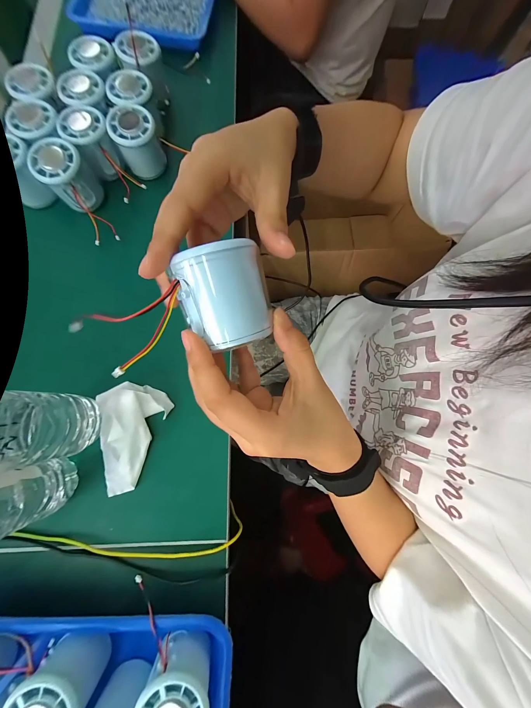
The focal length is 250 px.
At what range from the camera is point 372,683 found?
342 millimetres

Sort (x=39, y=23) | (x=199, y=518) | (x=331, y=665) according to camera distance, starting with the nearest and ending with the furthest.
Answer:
(x=199, y=518) < (x=331, y=665) < (x=39, y=23)

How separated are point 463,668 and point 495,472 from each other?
13.3 centimetres

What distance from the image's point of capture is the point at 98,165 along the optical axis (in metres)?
0.328

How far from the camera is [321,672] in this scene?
0.430 meters

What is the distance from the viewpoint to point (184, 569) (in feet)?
0.855

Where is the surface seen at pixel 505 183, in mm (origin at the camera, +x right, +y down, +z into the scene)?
(172, -122, 176)

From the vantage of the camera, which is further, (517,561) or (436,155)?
(436,155)

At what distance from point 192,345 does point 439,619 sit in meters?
0.266

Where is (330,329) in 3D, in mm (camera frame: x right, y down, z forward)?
(113, -42, 425)

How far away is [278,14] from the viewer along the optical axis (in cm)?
48.0

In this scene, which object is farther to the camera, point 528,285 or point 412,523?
point 412,523

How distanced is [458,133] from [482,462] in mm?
262

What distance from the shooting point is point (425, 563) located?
0.209 meters

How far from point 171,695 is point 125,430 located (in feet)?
0.706

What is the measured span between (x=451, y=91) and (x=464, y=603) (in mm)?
415

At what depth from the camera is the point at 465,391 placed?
0.628ft

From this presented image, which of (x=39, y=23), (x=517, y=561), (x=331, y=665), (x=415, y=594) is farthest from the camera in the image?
(x=39, y=23)

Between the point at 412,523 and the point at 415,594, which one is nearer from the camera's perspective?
the point at 415,594

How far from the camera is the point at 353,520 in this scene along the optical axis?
255 mm

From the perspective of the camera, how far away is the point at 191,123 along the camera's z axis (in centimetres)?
42.0

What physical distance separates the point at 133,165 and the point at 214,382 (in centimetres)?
37.1

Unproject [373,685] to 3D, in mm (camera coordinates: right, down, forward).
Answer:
(149, 460, 340)
